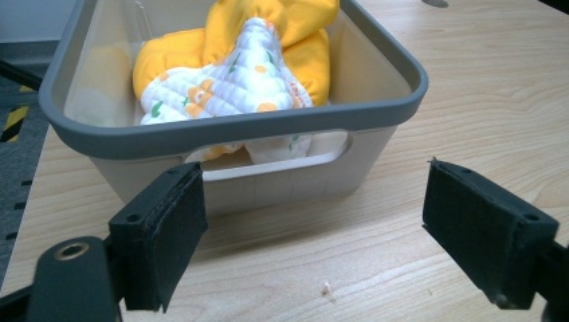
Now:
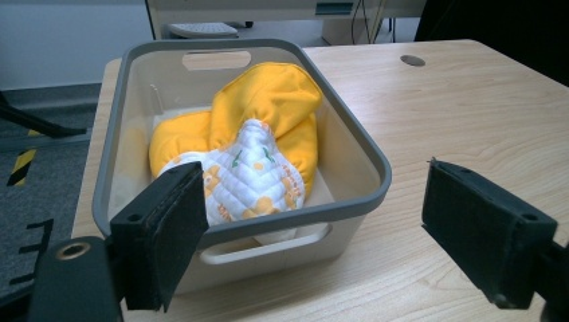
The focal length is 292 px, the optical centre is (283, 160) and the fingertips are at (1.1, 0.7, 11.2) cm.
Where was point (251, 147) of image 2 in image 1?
[252, 49]
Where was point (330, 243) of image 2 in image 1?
[346, 170]
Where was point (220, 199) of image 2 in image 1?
[213, 110]
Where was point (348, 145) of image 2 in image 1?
[368, 61]
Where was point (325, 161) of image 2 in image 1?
[338, 90]
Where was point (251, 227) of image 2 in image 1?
[252, 126]
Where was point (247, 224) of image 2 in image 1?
[246, 120]
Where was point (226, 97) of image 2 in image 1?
[223, 9]
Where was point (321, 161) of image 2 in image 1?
[333, 91]
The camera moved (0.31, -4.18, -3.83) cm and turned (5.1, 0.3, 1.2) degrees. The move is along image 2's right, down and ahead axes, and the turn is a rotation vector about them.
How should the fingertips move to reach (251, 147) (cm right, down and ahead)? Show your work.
Same point in image 1: (252, 49)
Lens distortion: small
Without the rotation = (252, 49) rotated by (-5.1, -0.3, -1.2) degrees = (249, 78)
Shift in y = 78 − 147 = -69 px
Pixels from centre = 78 − 160 = -82 px
Depth = (focal length × move down − pixels from centre × move ahead) / shift = (292 × (-4.18) − (-82) × (-3.83)) / (-69) = (-1220.56 − 314.06) / (-69) = -1534.62 / (-69) = 22.2 cm
Right of the camera = (x − centre x) × depth / focal length = (251 − 283) × 22.2 / 292 = -2.4 cm
Down from the camera = (y − centre y) × depth / focal length = (147 − 160) × 22.2 / 292 = -1.0 cm
From the fingertips = (right, down, depth) − fingertips = (-2.4, -1.0, 22.2) − (1.1, 0.7, 11.2) = (-3.5, -1.7, 11.0) cm
Would the fingertips close on that exact spot? no
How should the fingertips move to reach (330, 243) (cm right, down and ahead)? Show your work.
Same point in image 1: (346, 170)
Lens distortion: small
Without the rotation = (346, 170) rotated by (-5.1, -0.3, -1.2) degrees = (345, 195)
Shift in y = 195 − 243 = -48 px
Pixels from centre = 195 − 160 = 35 px
Depth = (focal length × move down − pixels from centre × move ahead) / shift = (292 × (-4.18) − 35 × (-3.83)) / (-48) = (-1220.56 − (-134.05)) / (-48) = -1086.51 / (-48) = 22.6 cm
Right of the camera = (x − centre x) × depth / focal length = (330 − 283) × 22.6 / 292 = 3.6 cm
Down from the camera = (y − centre y) × depth / focal length = (243 − 160) × 22.6 / 292 = 6.4 cm
From the fingertips = (right, down, depth) − fingertips = (3.6, 6.4, 22.6) − (1.1, 0.7, 11.2) = (2.5, 5.7, 11.4) cm
Would the fingertips close on that exact spot? no
